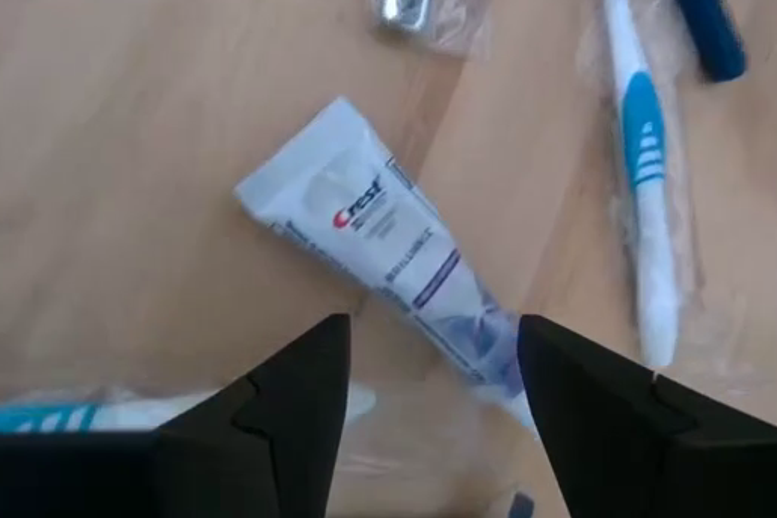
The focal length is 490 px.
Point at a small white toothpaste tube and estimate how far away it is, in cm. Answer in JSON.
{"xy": [334, 195], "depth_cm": 11.1}
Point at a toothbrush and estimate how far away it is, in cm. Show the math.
Position in the image: (638, 106)
Edges: (627, 174), (664, 170)
Apparent size = sqrt((664 - 627)**2 + (174 - 170)**2) = 37 px
Real size ~ 1.1 cm
Depth = focal length * real size / apparent size = 490 * 1.1 / 37 = 14.6 cm
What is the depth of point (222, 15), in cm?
11.2
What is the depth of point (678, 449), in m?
0.056
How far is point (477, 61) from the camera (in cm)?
13.5
